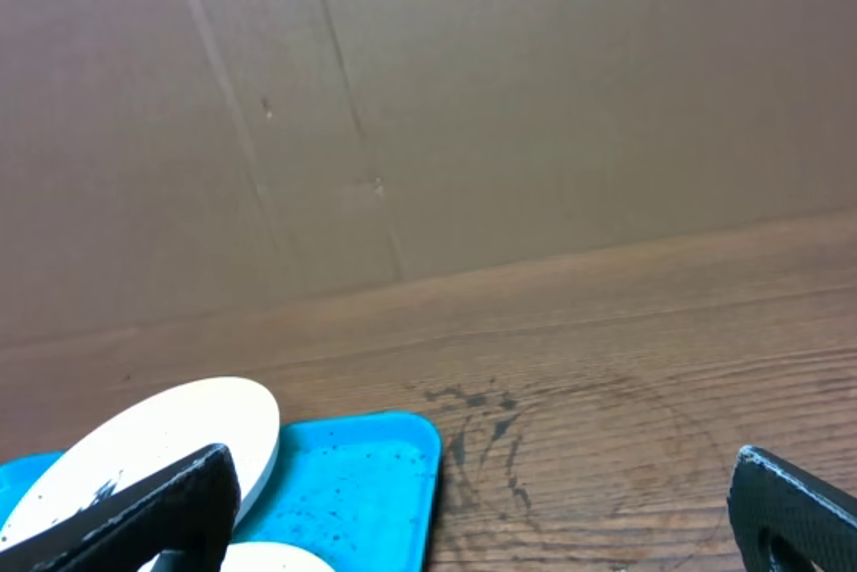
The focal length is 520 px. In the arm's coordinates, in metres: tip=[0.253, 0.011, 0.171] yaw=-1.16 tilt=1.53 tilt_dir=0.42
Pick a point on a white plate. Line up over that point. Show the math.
White plate: at (219, 410)
Spot straight below the gripper: below the image
Gap right in the image: about -0.253 m
Gap up in the image: about 0.256 m
Image right, in the arm's axes = (cos(yaw), sin(yaw)) = (cos(-1.16), sin(-1.16)) = (0.399, -0.917)
Image up, in the arm's axes = (-sin(yaw), cos(yaw)) = (0.917, 0.399)
Move = gap right * image right + gap up * image up = -0.253 * (0.399, -0.917) + 0.256 * (0.917, 0.399) = (0.134, 0.334) m
Goal = tip + move = (0.253, 0.011) + (0.134, 0.334) = (0.387, 0.345) m
Length of the move = sqrt(0.134^2 + 0.334^2) = 0.360 m
Lined up already (within 0.02 m)? 0.360 >= 0.02, so no
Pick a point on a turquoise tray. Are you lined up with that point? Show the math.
Turquoise tray: at (343, 506)
Spot straight below the gripper: below the image
Gap right in the image: about -0.131 m
Gap up in the image: about 0.165 m
Image right, in the arm's axes = (cos(yaw), sin(yaw)) = (cos(-1.16), sin(-1.16)) = (0.399, -0.917)
Image up, in the arm's axes = (-sin(yaw), cos(yaw)) = (0.917, 0.399)
Move = gap right * image right + gap up * image up = -0.131 * (0.399, -0.917) + 0.165 * (0.917, 0.399) = (0.099, 0.186) m
Goal = tip + move = (0.253, 0.011) + (0.099, 0.186) = (0.352, 0.197) m
Length of the move = sqrt(0.099^2 + 0.186^2) = 0.211 m
Lined up (within 0.02 m)? 0.211 >= 0.02, so no
